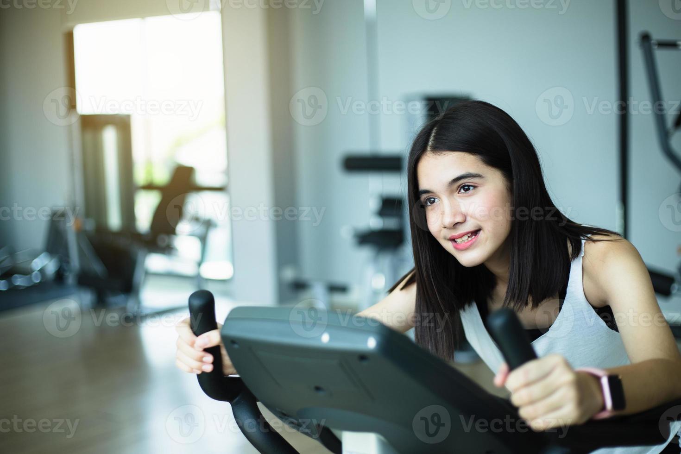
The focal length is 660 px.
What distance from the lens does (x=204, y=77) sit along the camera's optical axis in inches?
145

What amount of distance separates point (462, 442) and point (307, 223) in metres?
3.92

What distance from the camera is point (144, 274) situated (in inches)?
166

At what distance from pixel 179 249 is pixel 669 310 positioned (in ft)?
9.37

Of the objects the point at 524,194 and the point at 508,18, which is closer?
the point at 524,194

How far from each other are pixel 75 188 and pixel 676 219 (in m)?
3.30

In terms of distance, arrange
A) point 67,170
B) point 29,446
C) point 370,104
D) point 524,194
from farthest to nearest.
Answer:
point 370,104, point 67,170, point 29,446, point 524,194

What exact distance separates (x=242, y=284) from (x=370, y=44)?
5.68ft

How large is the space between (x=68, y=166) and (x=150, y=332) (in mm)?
1104

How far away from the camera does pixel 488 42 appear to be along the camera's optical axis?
3969 millimetres

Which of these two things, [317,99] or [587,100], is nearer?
[587,100]

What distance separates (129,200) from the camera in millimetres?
3852

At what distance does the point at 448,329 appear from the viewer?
1.31 metres

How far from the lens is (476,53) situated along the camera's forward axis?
4.02m

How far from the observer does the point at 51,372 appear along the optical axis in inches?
127

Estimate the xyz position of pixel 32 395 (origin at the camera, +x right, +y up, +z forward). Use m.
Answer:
(-1.36, -0.74, 2.91)

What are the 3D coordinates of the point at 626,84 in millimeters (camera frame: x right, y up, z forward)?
(1321, 658, 3051)

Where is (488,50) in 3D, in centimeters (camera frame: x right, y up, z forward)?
(89, 106, 398)

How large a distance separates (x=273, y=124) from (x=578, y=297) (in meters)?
3.33

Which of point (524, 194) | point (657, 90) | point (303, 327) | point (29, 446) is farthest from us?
point (657, 90)

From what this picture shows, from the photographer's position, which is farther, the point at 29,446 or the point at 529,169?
the point at 29,446

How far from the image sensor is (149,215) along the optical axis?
3930 mm

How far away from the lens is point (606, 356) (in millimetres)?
1272
